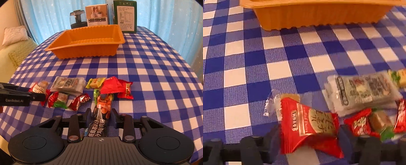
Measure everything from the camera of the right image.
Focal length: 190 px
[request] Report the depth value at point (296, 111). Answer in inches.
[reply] About 6.2 inches
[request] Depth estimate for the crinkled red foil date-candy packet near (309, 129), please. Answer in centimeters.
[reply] About 14.5 centimeters
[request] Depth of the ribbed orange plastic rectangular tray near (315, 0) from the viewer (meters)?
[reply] About 0.226 meters
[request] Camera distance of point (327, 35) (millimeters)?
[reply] About 279 millimeters
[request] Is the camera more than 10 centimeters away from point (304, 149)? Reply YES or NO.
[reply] YES
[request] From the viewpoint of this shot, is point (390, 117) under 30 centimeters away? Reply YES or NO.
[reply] YES
